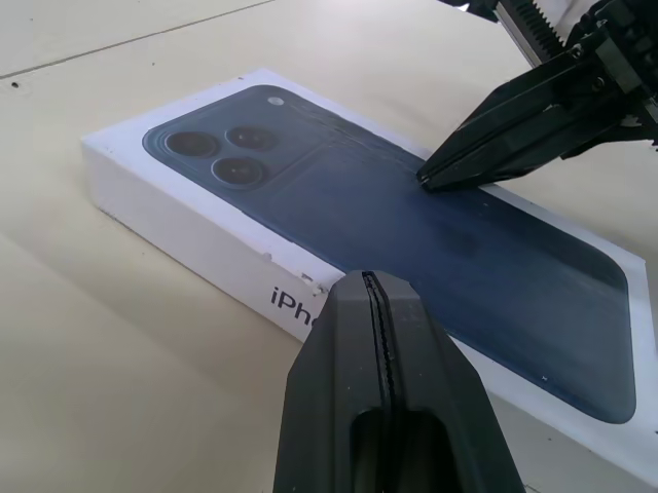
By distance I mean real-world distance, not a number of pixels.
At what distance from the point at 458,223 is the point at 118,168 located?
0.367ft

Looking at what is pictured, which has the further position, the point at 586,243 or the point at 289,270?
the point at 586,243

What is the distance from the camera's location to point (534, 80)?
135mm

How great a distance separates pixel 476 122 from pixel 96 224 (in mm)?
135

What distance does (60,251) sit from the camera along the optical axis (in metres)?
0.128

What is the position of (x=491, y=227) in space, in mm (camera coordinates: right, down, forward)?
(58, -7, 147)

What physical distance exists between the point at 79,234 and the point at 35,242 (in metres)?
0.013

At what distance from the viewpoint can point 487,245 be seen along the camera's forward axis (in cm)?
13.8

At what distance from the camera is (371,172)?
14.9 cm

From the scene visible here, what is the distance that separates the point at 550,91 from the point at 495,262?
0.197 feet

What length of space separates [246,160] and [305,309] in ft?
0.184

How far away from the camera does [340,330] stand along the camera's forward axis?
0.227ft

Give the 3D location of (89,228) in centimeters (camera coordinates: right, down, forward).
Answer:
(-8.2, -0.6, 13.7)

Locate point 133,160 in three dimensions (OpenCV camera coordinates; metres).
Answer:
(-0.060, -0.026, 0.121)

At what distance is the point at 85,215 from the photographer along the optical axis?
14.1 centimetres

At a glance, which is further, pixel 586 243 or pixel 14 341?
pixel 586 243

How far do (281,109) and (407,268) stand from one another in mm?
90

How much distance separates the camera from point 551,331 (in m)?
0.115

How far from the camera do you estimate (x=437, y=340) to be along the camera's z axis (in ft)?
0.225

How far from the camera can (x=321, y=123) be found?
165mm

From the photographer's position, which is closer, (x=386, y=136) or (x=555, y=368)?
(x=555, y=368)
